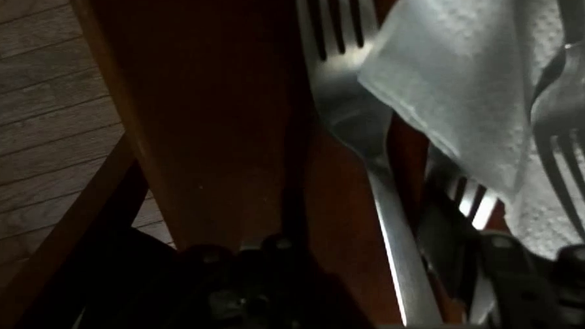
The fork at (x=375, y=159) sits 6 in from the camera.
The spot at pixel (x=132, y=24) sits 6 in from the camera.
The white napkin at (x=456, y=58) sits 6 in from the camera.
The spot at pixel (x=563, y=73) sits 6 in from the camera.
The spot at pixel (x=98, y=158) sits 39 in from the camera.
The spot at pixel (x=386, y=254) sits 7 in from the camera.
